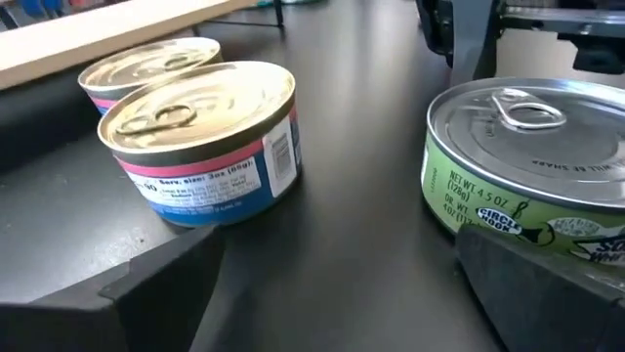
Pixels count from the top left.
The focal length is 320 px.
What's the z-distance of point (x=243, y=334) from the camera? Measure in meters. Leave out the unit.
0.098

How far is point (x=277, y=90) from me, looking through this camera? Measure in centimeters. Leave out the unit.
13.2

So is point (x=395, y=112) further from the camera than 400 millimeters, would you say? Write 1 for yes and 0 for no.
0

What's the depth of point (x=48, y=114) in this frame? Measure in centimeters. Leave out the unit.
27.3

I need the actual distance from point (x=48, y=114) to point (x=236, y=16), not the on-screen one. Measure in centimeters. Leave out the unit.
31.4

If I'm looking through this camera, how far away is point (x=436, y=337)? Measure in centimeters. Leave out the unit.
9.1

